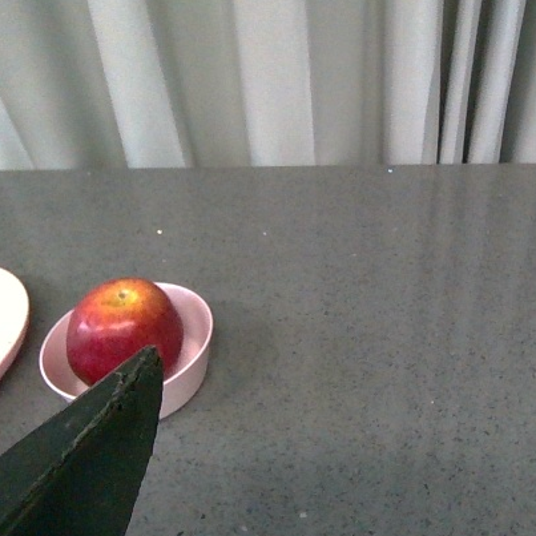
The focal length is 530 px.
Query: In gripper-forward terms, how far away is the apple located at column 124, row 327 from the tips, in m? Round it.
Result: 0.20 m forward.
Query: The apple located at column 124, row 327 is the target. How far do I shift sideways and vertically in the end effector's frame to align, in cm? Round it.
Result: The gripper should go 15 cm left and 16 cm down.
